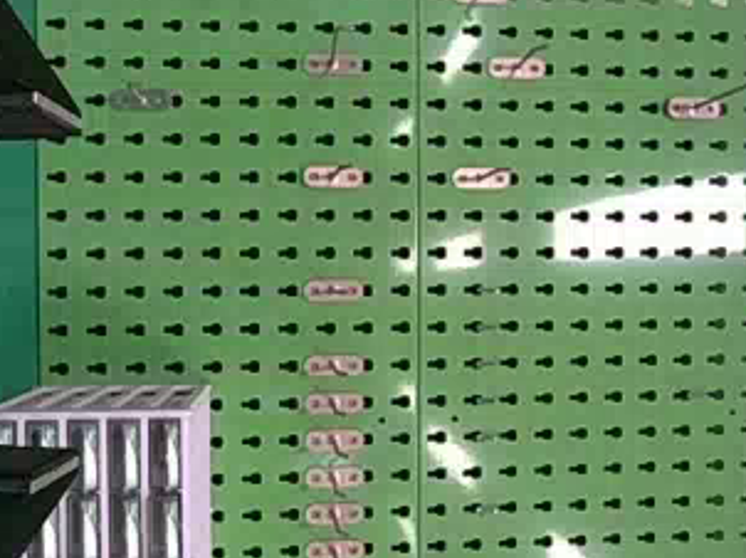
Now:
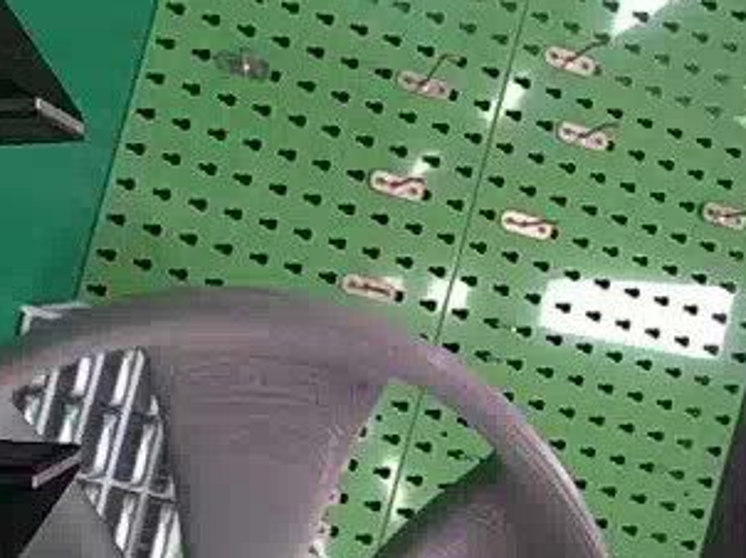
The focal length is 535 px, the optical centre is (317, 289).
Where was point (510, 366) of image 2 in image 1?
[505, 330]
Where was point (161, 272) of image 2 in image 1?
[118, 333]
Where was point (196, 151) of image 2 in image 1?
[118, 201]
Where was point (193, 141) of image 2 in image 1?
[113, 192]
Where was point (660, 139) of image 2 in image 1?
[601, 46]
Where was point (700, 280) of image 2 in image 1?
[686, 182]
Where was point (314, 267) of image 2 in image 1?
[272, 285]
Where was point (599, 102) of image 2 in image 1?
[523, 27]
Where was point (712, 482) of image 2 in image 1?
out of view
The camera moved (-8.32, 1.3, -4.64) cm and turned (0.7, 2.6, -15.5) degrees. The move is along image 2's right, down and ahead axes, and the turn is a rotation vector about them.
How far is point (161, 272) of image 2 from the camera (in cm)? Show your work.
In image 1: (118, 333)
Lens distortion: small
Corrected for the turn = (118, 333) rotated by (-0.7, -2.6, 15.5) degrees = (85, 281)
Parallax in x = 85 - 161 = -76 px
Pixels from centre = 85 - 317 = -232 px
Depth = (focal length * move right - pixels from centre * move ahead) / parallax = (535 * (-8.32) - (-232) * (-4.64)) / (-76) = (-4451.2 - 1076.48) / (-76) = -5527.68 / (-76) = 72.7 cm
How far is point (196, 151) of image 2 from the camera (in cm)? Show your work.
In image 1: (118, 201)
Lens distortion: small
Corrected for the turn = (118, 201) rotated by (-0.7, -2.6, 15.5) degrees = (121, 152)
Parallax in x = 121 - 196 = -75 px
Pixels from centre = 121 - 317 = -196 px
Depth = (focal length * move right - pixels from centre * move ahead) / parallax = (535 * (-8.32) - (-196) * (-4.64)) / (-75) = (-4451.2 - 909.44) / (-75) = -5360.64 / (-75) = 71.5 cm
